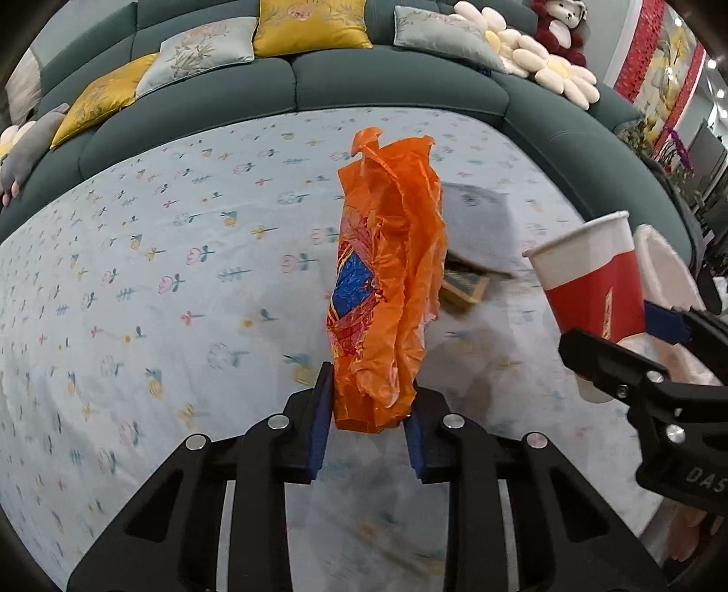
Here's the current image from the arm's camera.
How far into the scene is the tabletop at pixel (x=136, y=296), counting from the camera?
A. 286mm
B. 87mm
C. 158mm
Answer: C. 158mm
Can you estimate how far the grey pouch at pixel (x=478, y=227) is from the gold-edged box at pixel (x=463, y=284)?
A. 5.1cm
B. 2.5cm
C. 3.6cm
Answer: A. 5.1cm
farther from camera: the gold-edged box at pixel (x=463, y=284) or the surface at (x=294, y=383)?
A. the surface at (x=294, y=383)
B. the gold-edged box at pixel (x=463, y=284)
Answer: B. the gold-edged box at pixel (x=463, y=284)
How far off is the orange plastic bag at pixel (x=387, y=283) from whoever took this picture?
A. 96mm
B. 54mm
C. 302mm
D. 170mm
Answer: A. 96mm
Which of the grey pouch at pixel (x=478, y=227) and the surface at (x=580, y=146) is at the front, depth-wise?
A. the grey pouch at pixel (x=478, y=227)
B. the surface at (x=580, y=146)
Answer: A. the grey pouch at pixel (x=478, y=227)
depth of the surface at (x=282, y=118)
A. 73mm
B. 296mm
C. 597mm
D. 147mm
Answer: B. 296mm
